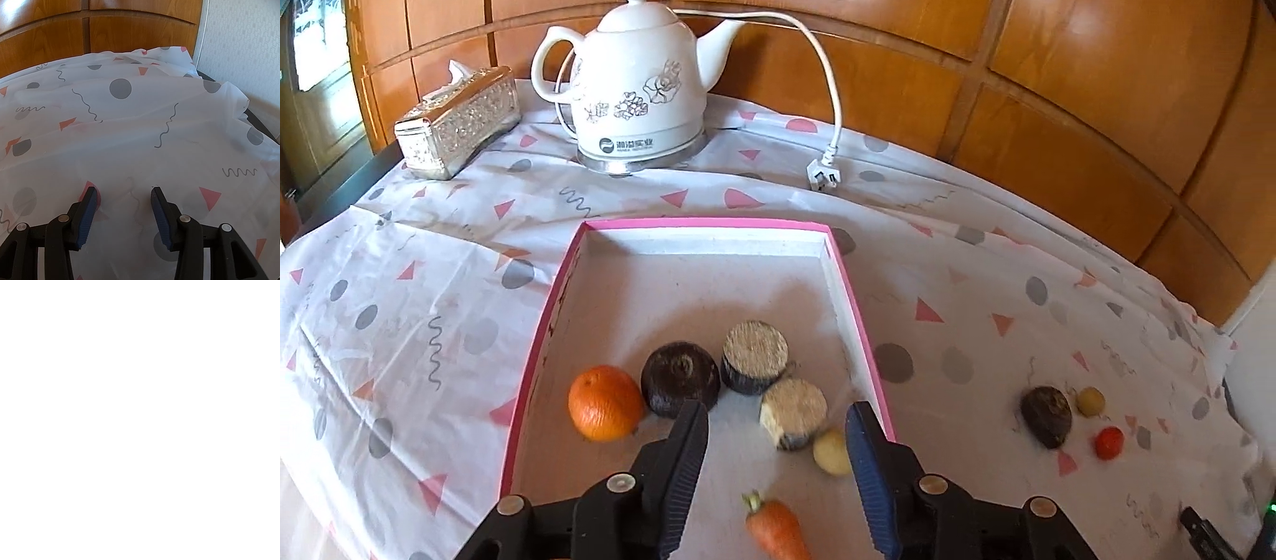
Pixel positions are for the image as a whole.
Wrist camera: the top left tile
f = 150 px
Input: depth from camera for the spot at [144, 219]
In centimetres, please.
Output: Around 10.8 centimetres.
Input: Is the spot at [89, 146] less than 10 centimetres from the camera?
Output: No.
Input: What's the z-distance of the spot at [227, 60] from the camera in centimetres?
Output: Depth: 36.3 centimetres.
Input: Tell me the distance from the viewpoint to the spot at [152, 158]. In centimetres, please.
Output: 15.4 centimetres from the camera.
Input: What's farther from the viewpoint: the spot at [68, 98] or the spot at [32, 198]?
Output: The spot at [68, 98] is deeper.
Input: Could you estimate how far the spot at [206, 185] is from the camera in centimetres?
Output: Around 13.8 centimetres.
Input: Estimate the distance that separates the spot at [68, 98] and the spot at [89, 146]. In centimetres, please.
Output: My estimate is 10.5 centimetres.
